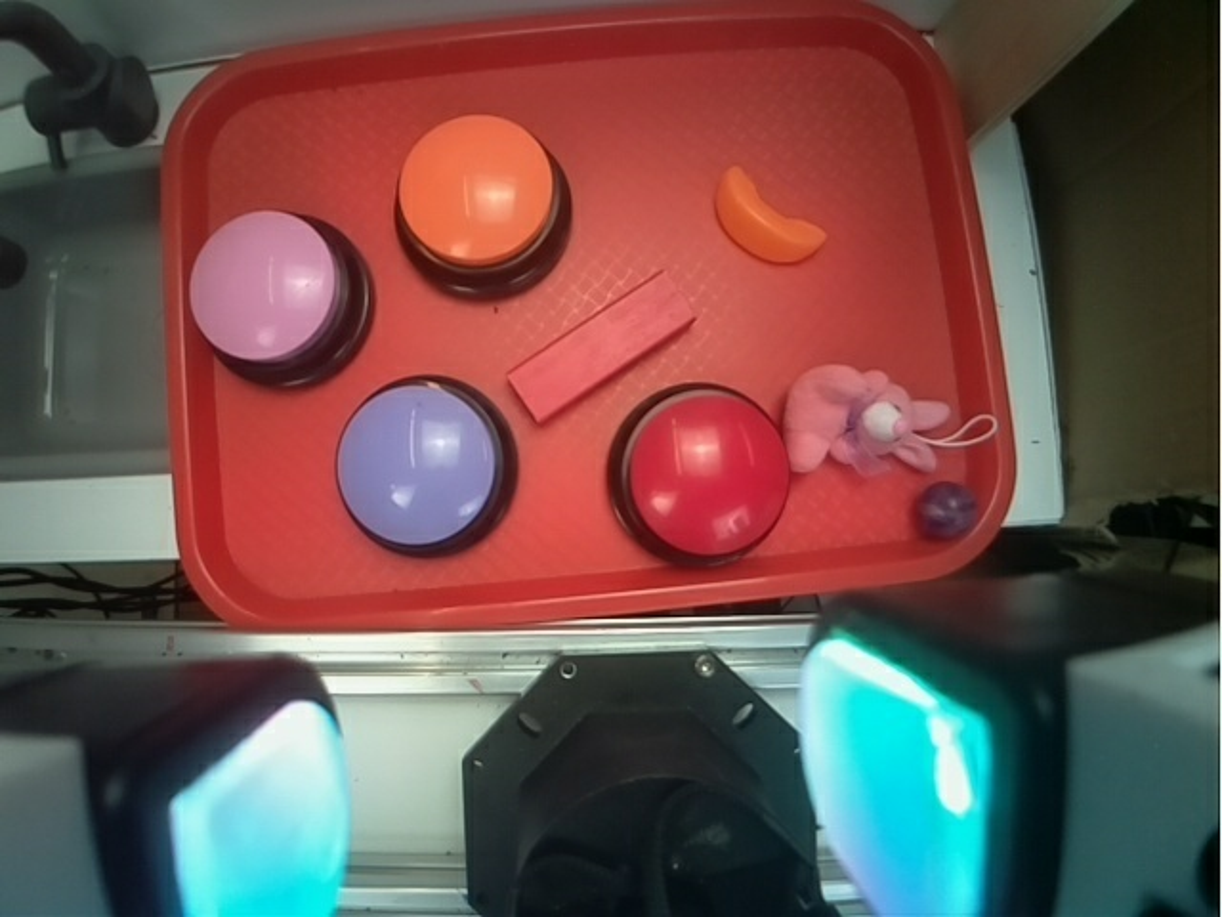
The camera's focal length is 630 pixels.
> Give an estimate of the overall length of the red rectangular block. (Unit: centimetres)
8.9
> How far should the jaws open to grab the lavender-blue dome button near column 424, row 461 (centimetres)?
7.4
> Along the viewing direction, how far away is the red rectangular block (centimetres)?
29.6
> Width across the red dome button near column 701, row 472, please. (Unit: centimetres)
7.9
> Which one is less deep in the scene, the red tray or the red dome button near column 701, row 472?
red dome button
> What's the z-distance of the orange button near column 480, row 191 from the camera (centimetres)?
27.7
> The red rectangular block width (centimetres)?
3.0
> Estimate the tiny purple ball's real width, not how big it looks in the image. (Unit: centimetres)
2.9
